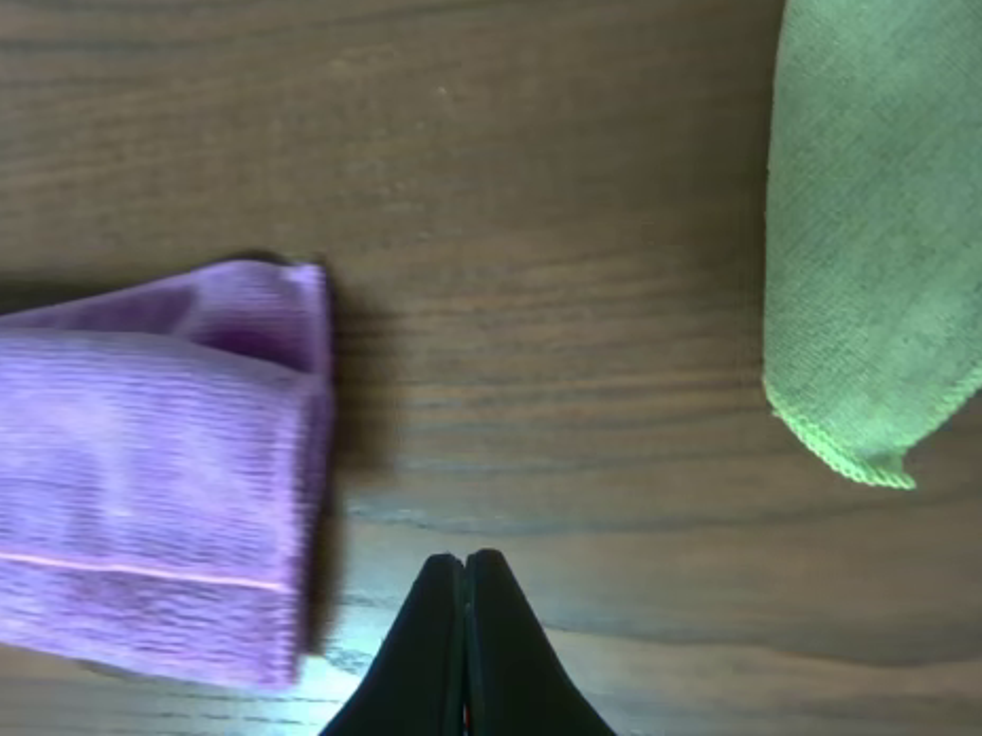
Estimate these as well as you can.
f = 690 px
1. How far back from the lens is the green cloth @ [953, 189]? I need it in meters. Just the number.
0.155
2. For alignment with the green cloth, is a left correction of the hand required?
No.
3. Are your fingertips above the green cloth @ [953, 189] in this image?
No.
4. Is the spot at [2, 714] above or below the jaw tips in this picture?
Below.
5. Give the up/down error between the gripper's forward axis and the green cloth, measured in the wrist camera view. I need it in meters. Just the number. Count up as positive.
+0.041
